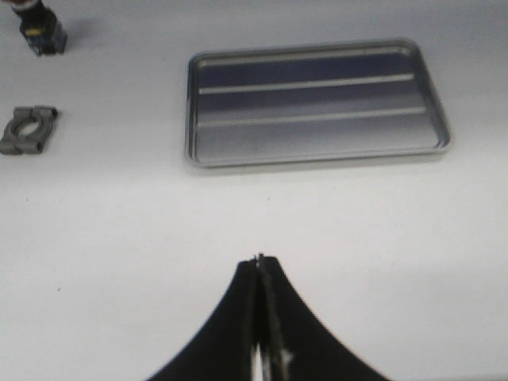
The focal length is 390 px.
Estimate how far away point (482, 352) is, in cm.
26.4
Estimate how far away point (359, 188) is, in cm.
33.2
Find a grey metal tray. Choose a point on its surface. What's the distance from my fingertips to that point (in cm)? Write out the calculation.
Where the fingertips would meet: at (261, 288), depth ≈ 11.7 cm
Grey metal tray: at (360, 99), depth ≈ 37.9 cm
Ahead = object depth - fingertip depth = 37.9 - 11.7 = 26.2 cm
Right of the fingertips ≈ 10.2 cm
Down from the fingertips ≈ -11.1 cm
Distance = √(ahead² + right² + down²) = √(26.2² + 10.2² + (-11.1)²) = 30.2 cm
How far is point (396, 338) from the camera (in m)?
0.27
